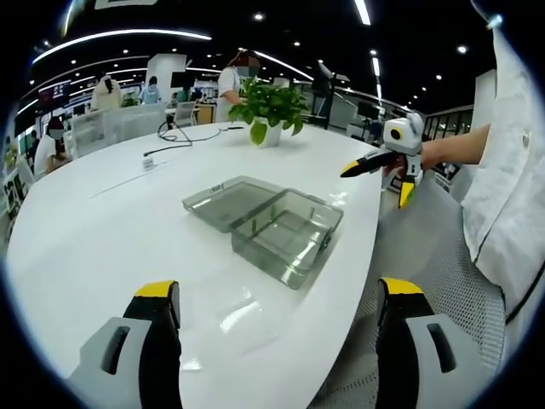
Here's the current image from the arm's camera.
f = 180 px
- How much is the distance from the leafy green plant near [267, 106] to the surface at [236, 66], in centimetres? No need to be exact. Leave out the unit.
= 119
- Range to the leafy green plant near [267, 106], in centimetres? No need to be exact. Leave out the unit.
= 65
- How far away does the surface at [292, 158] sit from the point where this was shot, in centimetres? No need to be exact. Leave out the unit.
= 68
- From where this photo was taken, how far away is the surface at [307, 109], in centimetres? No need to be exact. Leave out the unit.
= 70
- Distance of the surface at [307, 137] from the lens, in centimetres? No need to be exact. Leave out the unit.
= 114
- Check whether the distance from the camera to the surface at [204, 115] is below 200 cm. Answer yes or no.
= no
